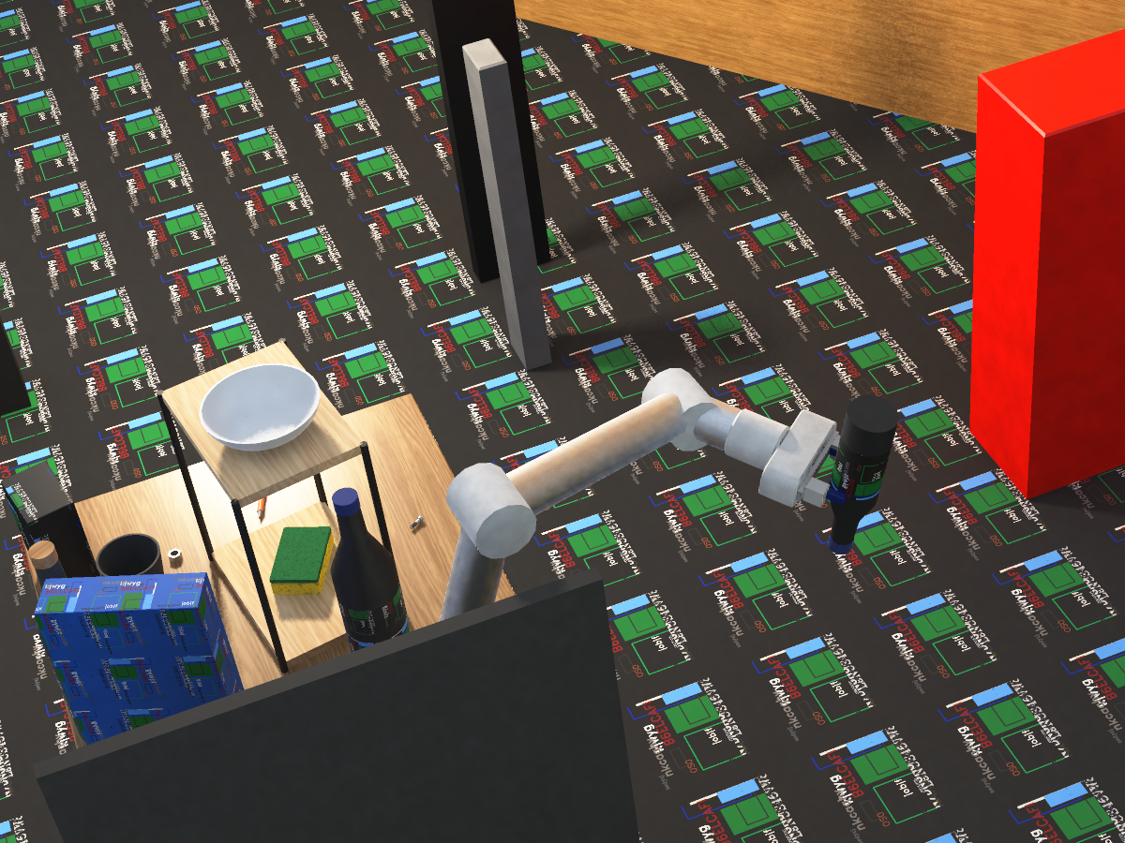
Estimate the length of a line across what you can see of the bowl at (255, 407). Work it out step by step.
Real span: about 14.4 cm
Edges: (202, 424), (319, 389)
Span in pixels = sqrt((319 - 202)^2 + (424 - 389)^2) = 122 px
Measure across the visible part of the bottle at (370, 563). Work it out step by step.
Real span: about 7.3 cm
Edges: (331, 574), (392, 558)
Span in pixels = sqrt((392 - 331)^2 + (574 - 558)^2) = 63 px
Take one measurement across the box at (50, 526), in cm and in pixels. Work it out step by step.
Real span: about 7.5 cm
Edges: (23, 538), (78, 516)
Span in pixels = sqrt((78 - 23)^2 + (538 - 516)^2) = 59 px
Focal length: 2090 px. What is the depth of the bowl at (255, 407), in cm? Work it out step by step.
Depth = focal length * real span / span in pixels = 2090 * 14.4 / 122 = 246.7 cm
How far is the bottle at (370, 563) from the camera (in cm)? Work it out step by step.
Depth = focal length * real span / span in pixels = 2090 * 7.3 / 63 = 242.2 cm
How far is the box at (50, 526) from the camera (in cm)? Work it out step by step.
Depth = focal length * real span / span in pixels = 2090 * 7.5 / 59 = 265.7 cm
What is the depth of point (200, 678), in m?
2.372
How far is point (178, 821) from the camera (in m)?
2.134
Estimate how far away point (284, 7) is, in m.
5.600
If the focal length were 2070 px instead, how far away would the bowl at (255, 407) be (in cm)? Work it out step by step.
Depth = focal length * real span / span in pixels = 2070 * 14.4 / 122 = 244.3 cm
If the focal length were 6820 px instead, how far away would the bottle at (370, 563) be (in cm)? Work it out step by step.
Depth = focal length * real span / span in pixels = 6820 * 7.3 / 63 = 790.3 cm
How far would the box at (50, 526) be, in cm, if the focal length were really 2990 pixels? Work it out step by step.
Depth = focal length * real span / span in pixels = 2990 * 7.5 / 59 = 380.1 cm
